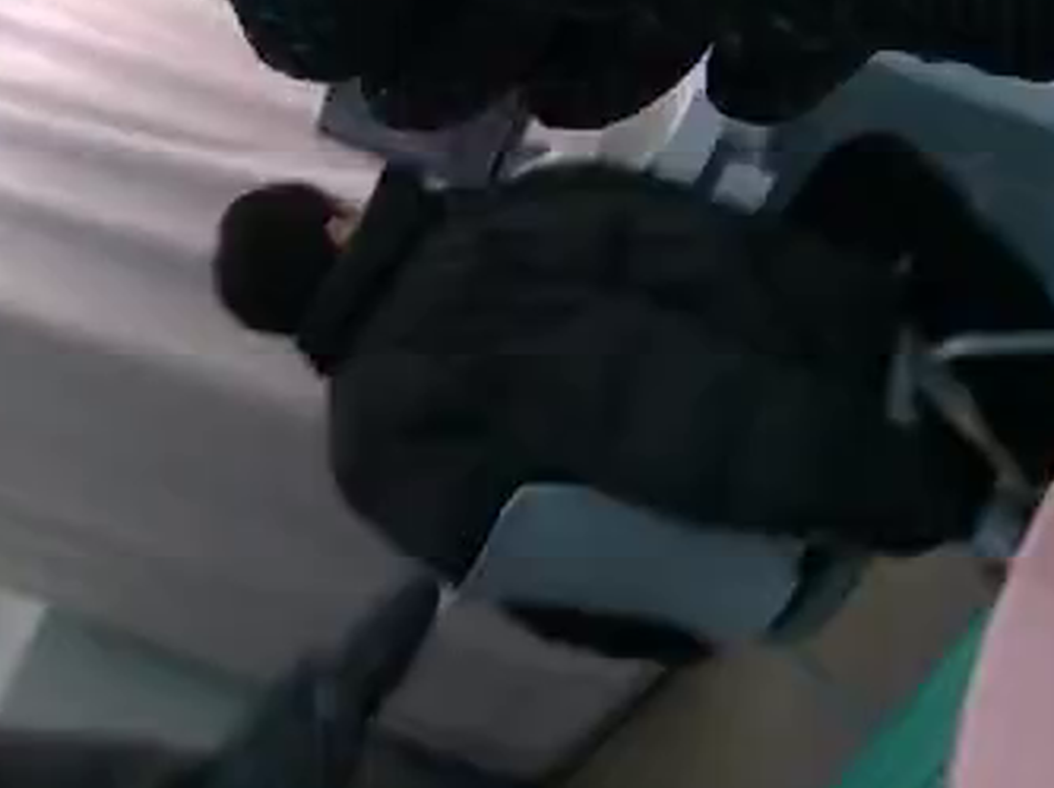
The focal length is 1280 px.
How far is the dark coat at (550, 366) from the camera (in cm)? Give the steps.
Real span ~ 55.3 cm
Opposite edges: (329, 380), (892, 345)
Span in the image = sqrt((892 - 329)**2 + (380 - 345)**2) = 564 px
Distance from the camera = focal length * real span / span in the image = 1280 * 55.3 / 564 = 125.5 cm
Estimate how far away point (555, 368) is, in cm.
116.7
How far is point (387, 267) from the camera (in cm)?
132.1
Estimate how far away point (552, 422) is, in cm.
115.1
